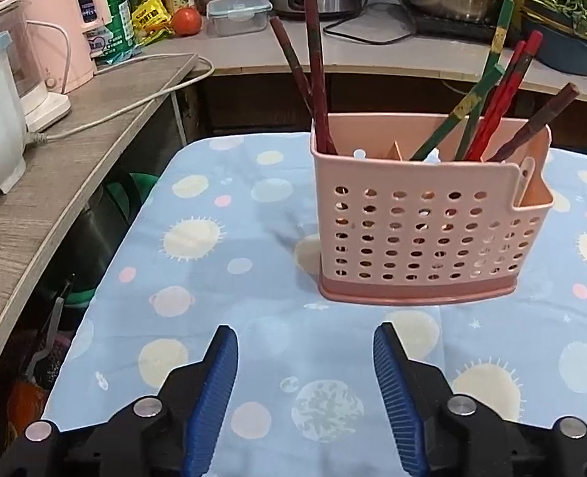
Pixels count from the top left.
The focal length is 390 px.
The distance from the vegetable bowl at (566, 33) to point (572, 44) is 3.3 centimetres.
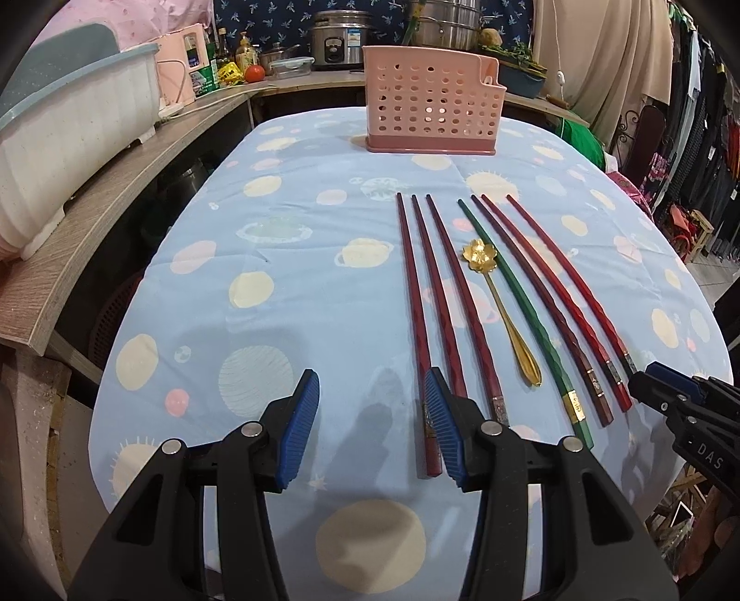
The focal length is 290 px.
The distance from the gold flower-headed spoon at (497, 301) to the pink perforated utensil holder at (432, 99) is 26.4 centimetres.
